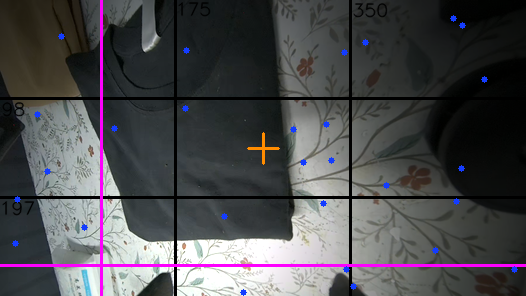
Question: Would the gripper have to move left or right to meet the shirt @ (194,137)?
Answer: Left.

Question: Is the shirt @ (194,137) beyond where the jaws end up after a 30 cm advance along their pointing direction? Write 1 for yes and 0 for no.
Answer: 0

